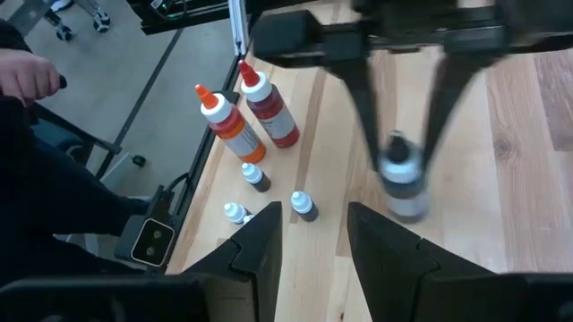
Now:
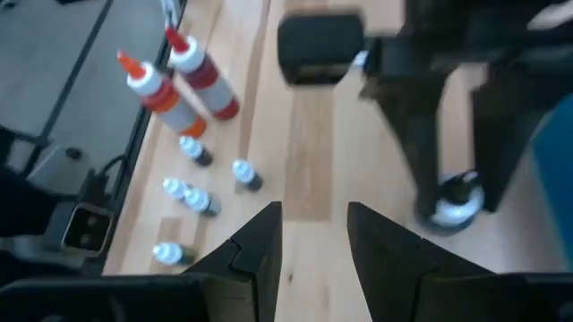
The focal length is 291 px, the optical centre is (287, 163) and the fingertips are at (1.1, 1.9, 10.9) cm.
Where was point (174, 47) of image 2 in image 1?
[244, 79]
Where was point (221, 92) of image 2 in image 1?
[284, 122]
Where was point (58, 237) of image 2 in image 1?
[129, 247]
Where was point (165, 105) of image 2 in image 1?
[231, 132]
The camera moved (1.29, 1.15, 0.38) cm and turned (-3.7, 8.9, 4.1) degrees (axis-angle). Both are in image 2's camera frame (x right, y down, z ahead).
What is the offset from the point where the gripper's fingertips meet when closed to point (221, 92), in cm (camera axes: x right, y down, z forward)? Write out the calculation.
Same point in image 1: (284, 122)
Lens distortion: small
Corrected for the turn = (284, 122) rotated by (3.7, -8.9, -4.1) degrees = (234, 104)
Parallax in x = 234 - 221 = 13 px
Pixels from centre = 234 - 287 = -53 px
Depth = (focal length · move right - pixels from centre · move ahead) / parallax = (291 · 1.29 - (-53) · 0.38) / 13 = (375.39 - (-20.14)) / 13 = 395.53 / 13 = 30.4 cm
Right of the camera = (x - centre x) · depth / focal length = (221 - 287) · 30.4 / 291 = -6.9 cm
Down from the camera = (y - centre y) · depth / focal length = (92 - 163) · 30.4 / 291 = -7.4 cm
From the fingertips = (right, down, depth) - fingertips = (-6.9, -7.4, 30.4) - (1.1, 1.9, 10.9) = (-8.0, -9.3, 19.5) cm
If I closed now, would that point be between the fingertips? no
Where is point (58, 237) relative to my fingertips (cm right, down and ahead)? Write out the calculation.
Same point in image 1: (129, 247)
Lens distortion: small
Corrected for the turn = (129, 247) rotated by (3.7, -8.9, -4.1) degrees = (75, 248)
Parallax in x = 75 - 58 = 17 px
Pixels from centre = 75 - 287 = -212 px
Depth = (focal length · move right - pixels from centre · move ahead) / parallax = (291 · 1.29 - (-212) · 0.38) / 17 = (375.39 - (-80.56)) / 17 = 455.95 / 17 = 26.8 cm
Right of the camera ≈ -21.3 cm
Down from the camera ≈ 6.9 cm
From the fingertips = (right, down, depth) - fingertips = (-21.3, 6.9, 26.8) - (1.1, 1.9, 10.9) = (-22.4, 5.0, 15.9) cm
If I closed now, would that point be between the fingertips? no
